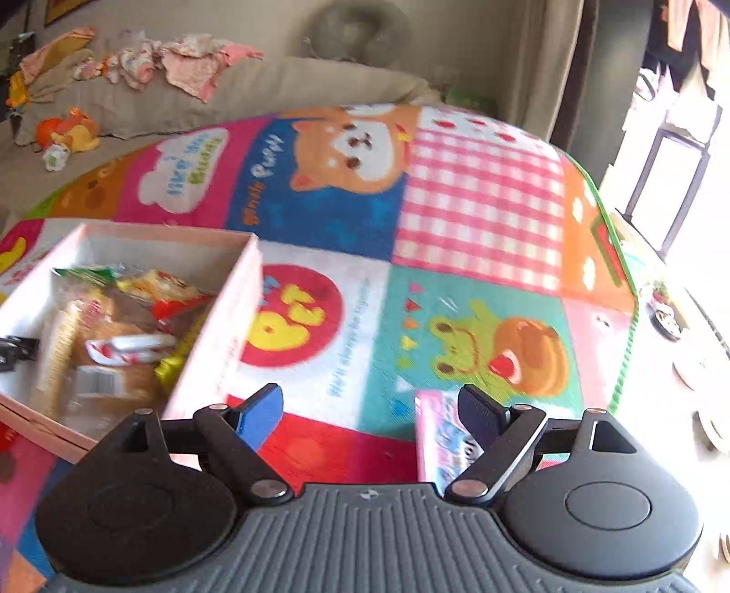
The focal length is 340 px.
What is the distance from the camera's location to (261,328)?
0.914 ft

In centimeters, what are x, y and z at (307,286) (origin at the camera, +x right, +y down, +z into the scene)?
(-6.0, -2.1, 32.9)

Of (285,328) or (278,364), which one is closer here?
(278,364)

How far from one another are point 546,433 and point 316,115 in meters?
0.458

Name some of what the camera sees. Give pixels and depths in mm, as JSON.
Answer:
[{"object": "pink packet", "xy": [438, 438], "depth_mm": 200}, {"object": "box", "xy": [219, 319], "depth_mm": 197}]

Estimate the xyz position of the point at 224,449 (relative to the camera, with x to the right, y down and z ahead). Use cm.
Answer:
(-3.3, 3.2, 6.9)

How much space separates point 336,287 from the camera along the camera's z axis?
334mm

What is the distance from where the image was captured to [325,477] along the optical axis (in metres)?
0.194

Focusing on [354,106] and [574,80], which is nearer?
[354,106]

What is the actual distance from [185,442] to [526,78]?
0.890 metres

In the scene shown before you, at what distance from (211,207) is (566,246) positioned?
0.437 metres

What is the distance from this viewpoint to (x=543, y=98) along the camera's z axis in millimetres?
578

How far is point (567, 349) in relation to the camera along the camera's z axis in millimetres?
305

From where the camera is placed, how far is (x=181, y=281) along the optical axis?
26.9cm

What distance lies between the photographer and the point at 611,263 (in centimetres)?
36.0

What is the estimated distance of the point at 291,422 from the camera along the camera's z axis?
0.219 metres

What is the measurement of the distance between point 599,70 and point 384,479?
108.3cm

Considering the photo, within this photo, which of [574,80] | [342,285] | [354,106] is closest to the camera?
[342,285]
